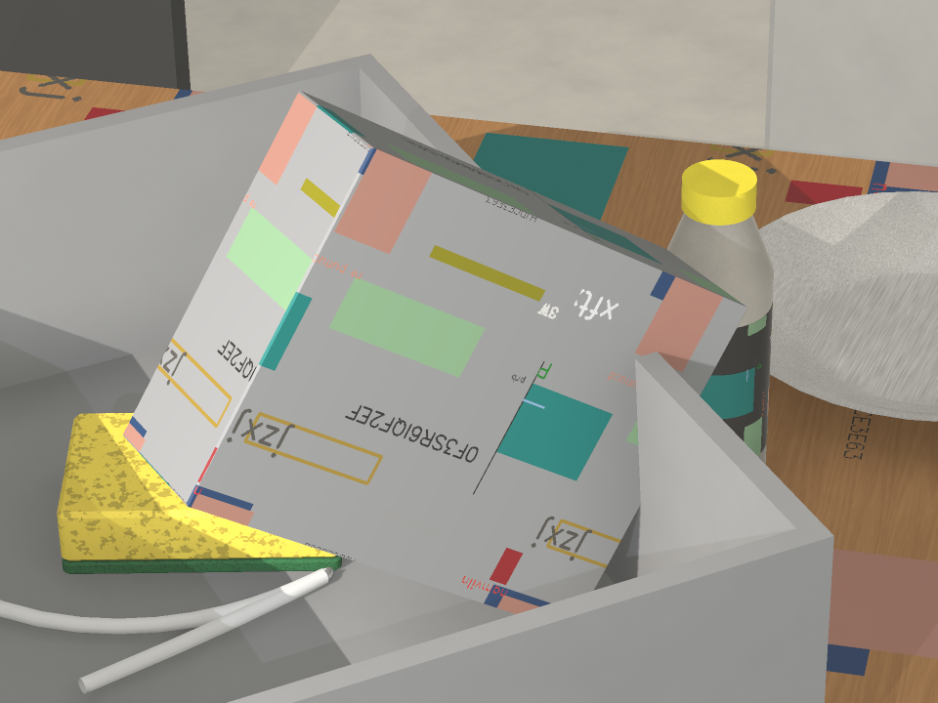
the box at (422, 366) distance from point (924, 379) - 32cm
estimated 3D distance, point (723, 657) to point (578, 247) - 16cm
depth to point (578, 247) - 118cm
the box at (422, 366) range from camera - 117cm
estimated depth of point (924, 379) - 140cm
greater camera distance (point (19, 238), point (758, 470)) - point (19, 238)
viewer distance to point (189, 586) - 129cm
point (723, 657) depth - 112cm
